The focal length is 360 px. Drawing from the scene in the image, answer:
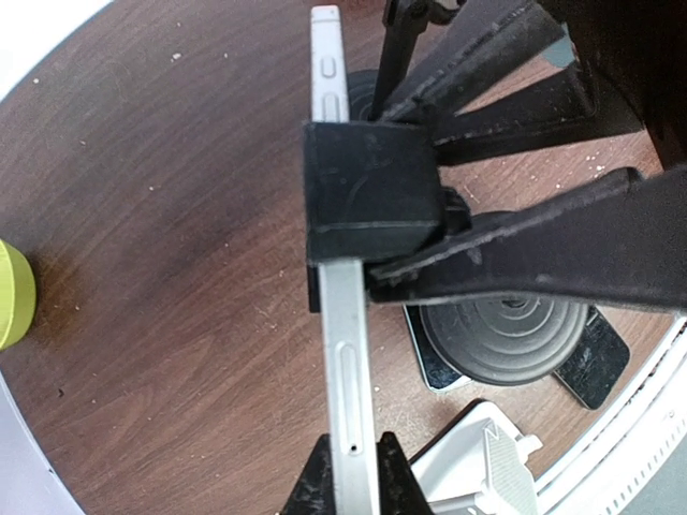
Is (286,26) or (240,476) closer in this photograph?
(240,476)

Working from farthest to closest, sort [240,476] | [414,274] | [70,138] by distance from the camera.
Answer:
[70,138]
[240,476]
[414,274]

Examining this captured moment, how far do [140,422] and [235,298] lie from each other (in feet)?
0.47

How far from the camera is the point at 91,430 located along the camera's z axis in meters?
0.25

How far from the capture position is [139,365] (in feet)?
0.85

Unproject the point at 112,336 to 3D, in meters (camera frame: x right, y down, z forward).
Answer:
(-0.208, 0.059, 0.261)

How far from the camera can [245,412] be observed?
0.26m

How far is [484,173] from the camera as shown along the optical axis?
286 mm

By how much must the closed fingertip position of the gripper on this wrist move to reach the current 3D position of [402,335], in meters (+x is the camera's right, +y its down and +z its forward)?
(0.036, -0.002, 0.177)

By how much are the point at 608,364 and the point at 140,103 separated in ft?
1.64

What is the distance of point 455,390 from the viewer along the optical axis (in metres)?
0.27

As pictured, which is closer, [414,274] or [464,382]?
[414,274]

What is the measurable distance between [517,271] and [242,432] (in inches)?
10.79

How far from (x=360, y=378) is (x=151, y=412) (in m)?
0.28

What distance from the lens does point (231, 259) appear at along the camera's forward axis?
27.2 centimetres

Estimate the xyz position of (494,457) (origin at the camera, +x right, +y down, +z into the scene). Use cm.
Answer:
(9.0, 12.1, 19.9)

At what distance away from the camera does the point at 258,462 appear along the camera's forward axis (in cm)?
25.6

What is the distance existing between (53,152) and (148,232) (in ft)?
0.55

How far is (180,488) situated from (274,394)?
0.13 meters

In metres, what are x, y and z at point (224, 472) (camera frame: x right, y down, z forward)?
(-0.106, 0.169, 0.254)

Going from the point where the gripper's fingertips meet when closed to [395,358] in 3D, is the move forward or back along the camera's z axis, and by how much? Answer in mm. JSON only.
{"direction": "forward", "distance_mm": 175}

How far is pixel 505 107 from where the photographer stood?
7.6 centimetres

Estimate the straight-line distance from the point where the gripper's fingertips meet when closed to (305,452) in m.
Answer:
0.19

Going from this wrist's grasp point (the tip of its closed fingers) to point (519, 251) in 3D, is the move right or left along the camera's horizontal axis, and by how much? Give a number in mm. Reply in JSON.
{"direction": "right", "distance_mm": 21}

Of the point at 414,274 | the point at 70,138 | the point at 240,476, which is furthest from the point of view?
the point at 70,138

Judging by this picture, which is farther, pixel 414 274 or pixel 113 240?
pixel 113 240

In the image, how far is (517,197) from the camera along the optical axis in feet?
0.93
